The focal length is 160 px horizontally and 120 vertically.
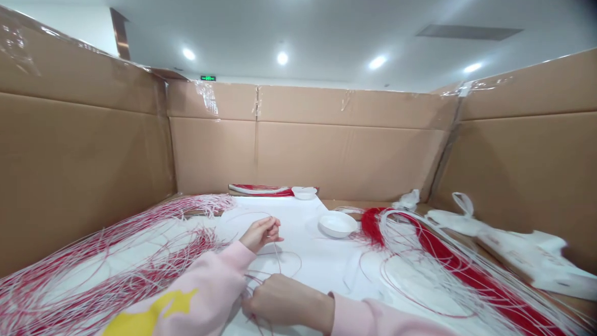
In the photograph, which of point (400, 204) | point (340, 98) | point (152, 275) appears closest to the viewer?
point (152, 275)

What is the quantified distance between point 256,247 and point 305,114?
0.592 meters

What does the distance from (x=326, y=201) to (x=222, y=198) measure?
461 millimetres

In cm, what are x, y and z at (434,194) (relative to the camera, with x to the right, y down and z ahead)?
(64.7, 16.8, 84.4)

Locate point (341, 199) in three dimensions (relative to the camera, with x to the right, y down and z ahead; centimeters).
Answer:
(20.3, 20.3, 80.4)

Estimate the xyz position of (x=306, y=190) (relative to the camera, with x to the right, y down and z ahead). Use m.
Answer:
(0.036, 0.138, 0.763)

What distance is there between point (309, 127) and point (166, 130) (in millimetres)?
573

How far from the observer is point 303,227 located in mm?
534

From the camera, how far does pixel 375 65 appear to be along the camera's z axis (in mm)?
3663

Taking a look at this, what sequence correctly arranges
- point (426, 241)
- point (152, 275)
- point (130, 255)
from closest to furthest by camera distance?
1. point (152, 275)
2. point (130, 255)
3. point (426, 241)

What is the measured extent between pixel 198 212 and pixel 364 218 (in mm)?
597

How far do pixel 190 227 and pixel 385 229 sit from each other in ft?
2.036

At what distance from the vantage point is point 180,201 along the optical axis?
23.13 inches

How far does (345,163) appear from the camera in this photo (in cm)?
73.6

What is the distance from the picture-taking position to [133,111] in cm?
44.6

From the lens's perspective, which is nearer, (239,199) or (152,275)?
(152,275)

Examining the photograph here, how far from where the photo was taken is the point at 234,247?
0.293 metres

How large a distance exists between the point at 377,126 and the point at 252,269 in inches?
29.38

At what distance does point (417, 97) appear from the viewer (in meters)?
0.659

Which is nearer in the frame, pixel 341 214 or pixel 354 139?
pixel 341 214

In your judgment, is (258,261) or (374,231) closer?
(258,261)

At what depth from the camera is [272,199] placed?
0.722 m

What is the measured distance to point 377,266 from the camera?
41.3 cm
